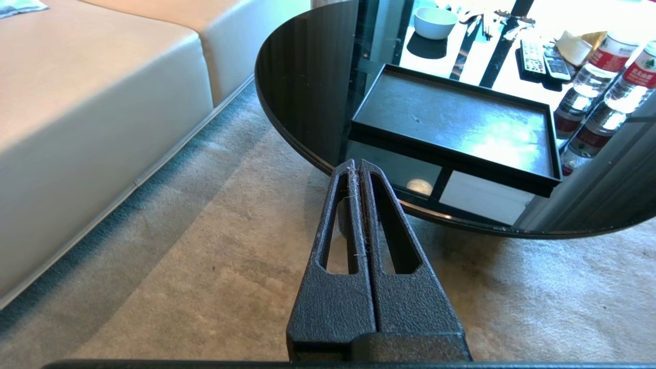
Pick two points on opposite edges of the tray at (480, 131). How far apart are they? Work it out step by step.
Physical span ≈ 36.2 cm
Edges: (364, 97), (557, 154)
Apparent span = √((557 - 364)² + (154 - 97)²) = 201 px
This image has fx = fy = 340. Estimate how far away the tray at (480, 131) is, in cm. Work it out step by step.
Depth = focal length · physical span / apparent span = 340 · 36.2 / 201 = 61.2 cm
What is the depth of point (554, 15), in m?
1.113
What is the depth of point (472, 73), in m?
0.797
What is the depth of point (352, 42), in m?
0.852
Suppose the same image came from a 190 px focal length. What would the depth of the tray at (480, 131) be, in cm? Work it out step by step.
Depth = focal length · physical span / apparent span = 190 · 36.2 / 201 = 34.2 cm
